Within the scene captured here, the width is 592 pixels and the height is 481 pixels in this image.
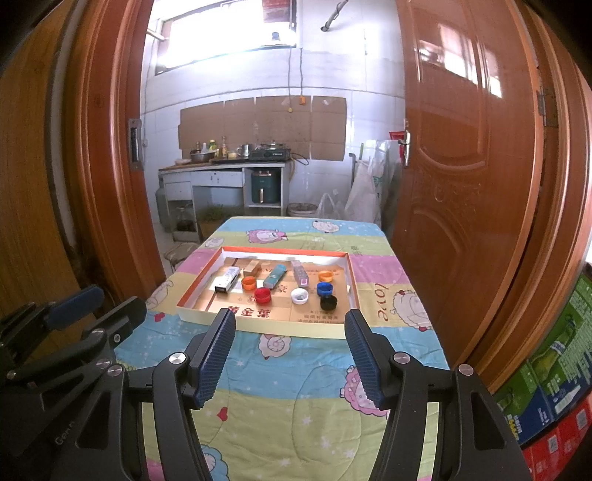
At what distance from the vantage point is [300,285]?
0.435 meters

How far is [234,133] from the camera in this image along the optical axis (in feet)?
6.801

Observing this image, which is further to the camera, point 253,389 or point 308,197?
point 308,197

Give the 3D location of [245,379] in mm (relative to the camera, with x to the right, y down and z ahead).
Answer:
(-62, 166, 264)

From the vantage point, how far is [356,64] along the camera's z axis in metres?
1.604

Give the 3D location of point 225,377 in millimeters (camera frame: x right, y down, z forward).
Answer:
(-90, 166, 265)

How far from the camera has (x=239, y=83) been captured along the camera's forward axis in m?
1.815

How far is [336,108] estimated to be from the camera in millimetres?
1868

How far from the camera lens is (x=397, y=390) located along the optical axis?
0.062m

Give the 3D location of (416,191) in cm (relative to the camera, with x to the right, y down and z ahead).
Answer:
(56.4, -28.0, 90.7)

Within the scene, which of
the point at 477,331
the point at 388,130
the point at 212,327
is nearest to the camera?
the point at 212,327

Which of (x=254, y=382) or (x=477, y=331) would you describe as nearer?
(x=254, y=382)

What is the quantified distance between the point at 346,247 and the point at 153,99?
2.897 metres

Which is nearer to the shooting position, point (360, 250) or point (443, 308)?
point (360, 250)

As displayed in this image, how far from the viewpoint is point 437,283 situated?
2.340 ft

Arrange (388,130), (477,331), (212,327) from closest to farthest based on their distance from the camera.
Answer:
(212,327), (477,331), (388,130)

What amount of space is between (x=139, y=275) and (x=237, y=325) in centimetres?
23.3

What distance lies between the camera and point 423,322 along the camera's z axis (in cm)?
34.9

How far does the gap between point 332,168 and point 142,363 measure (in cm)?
218.8

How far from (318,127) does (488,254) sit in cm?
198.1

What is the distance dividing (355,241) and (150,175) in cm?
277.4

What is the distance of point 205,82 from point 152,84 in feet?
2.574

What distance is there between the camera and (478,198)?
47.6 centimetres
